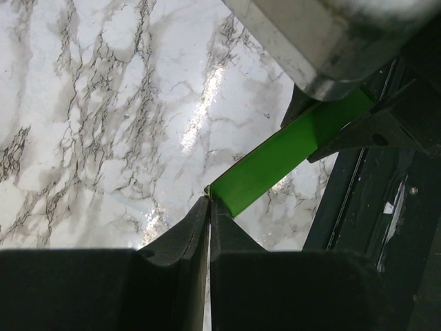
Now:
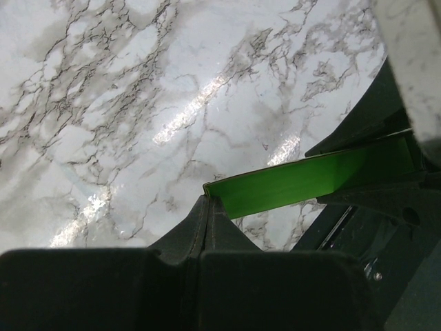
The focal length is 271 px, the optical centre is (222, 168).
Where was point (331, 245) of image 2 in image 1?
[359, 179]
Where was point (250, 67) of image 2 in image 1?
[228, 53]
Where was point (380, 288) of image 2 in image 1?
[420, 200]
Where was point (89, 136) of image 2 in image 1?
[123, 163]
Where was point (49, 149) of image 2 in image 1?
[98, 185]
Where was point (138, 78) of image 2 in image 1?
[142, 103]
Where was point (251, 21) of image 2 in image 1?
[214, 13]
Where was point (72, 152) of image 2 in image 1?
[115, 181]
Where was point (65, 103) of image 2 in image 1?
[95, 145]
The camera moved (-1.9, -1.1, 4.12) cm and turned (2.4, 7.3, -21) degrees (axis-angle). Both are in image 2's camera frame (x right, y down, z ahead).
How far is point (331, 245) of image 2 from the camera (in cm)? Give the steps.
Match in image 1: (359, 179)
Lens distortion: small
With the camera's turn undone = (359, 179) rotated by (-2.4, -7.3, 21) degrees = (305, 229)
Disparity in x = 305 − 331 = -26 px
Pixels from centre = 305 − 222 = 83 px
Depth = (focal length × move right − pixels from centre × move ahead) / disparity = (271 × (-1.9) − 83 × 4.12) / (-26) = (-514.9 − 341.96) / (-26) = -856.86 / (-26) = 33.0 cm
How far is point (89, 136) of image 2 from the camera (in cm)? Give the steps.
Match in image 1: (123, 163)
Lens distortion: small
With the camera's turn undone = (123, 163) rotated by (-2.4, -7.3, 21) degrees = (90, 131)
Disparity in y = 131 − 136 = -5 px, too small to triangulate
Depth ≈ 27.9 cm
